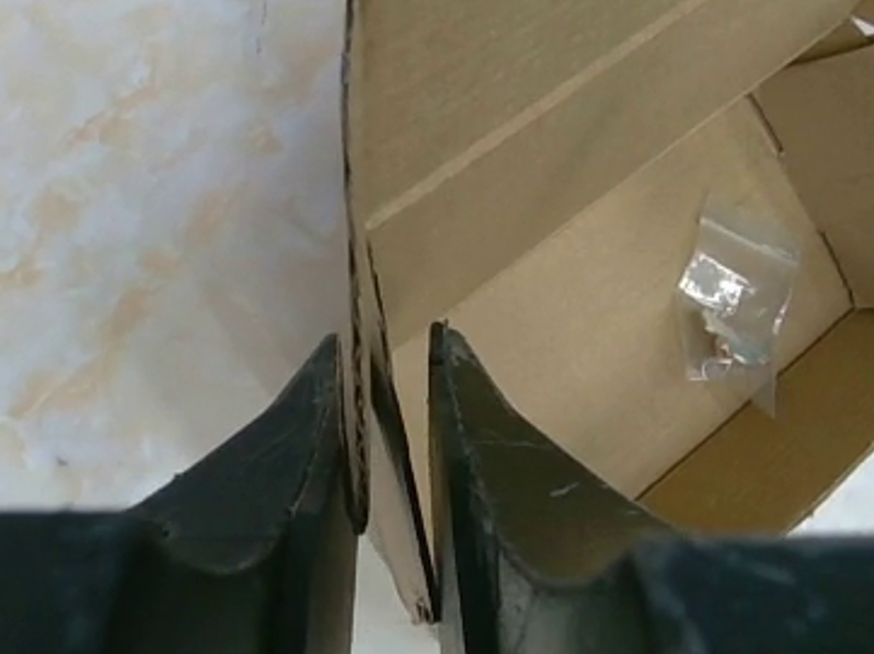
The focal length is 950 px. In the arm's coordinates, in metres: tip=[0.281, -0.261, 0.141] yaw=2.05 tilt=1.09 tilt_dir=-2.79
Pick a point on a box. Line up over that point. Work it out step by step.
Box: at (613, 42)
Spot straight below the gripper: (295, 387)
Error right in the image ≈ 0.023 m
Error up in the image ≈ 0.041 m
Image right, in the arm's axes = (cos(yaw), sin(yaw)) = (cos(2.05), sin(2.05)) = (-0.461, 0.887)
Image up, in the arm's axes = (-sin(yaw), cos(yaw)) = (-0.887, -0.461)
Move = error right × image right + error up × image up = 0.023 × (-0.461, 0.887) + 0.041 × (-0.887, -0.461) = (-0.047, 0.001) m
New position = tip + move = (0.281, -0.261) + (-0.047, 0.001) = (0.234, -0.260) m
Distance to move = √((-0.047)² + 0.001²) = 0.047 m
Lined up before moving (within 0.02 m)? 0.047 ≥ 0.02, so no
